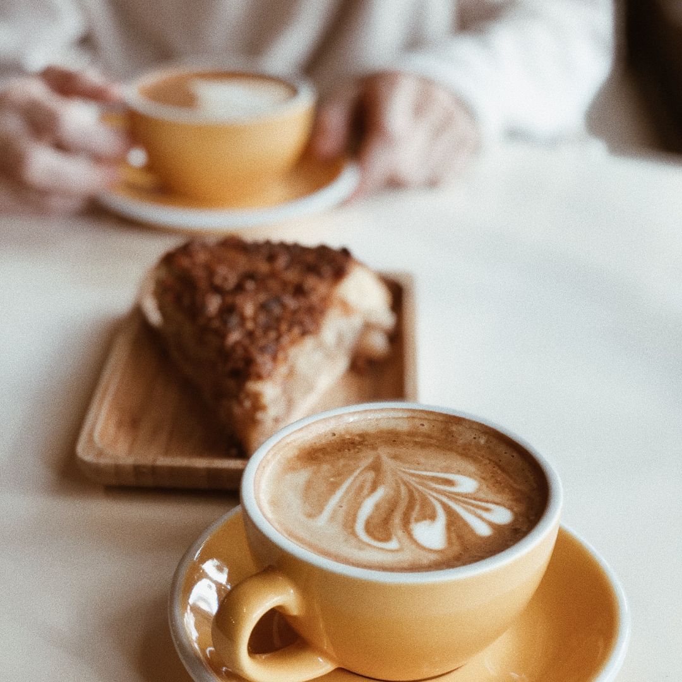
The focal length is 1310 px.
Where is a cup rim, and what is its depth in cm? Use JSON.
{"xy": [395, 576], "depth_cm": 38.5}
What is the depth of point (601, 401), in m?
0.558
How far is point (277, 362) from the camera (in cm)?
54.6
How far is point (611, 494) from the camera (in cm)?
50.1
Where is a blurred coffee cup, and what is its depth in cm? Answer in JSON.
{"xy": [219, 129], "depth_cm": 68.5}
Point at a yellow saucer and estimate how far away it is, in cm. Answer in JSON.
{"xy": [240, 214], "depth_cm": 69.3}
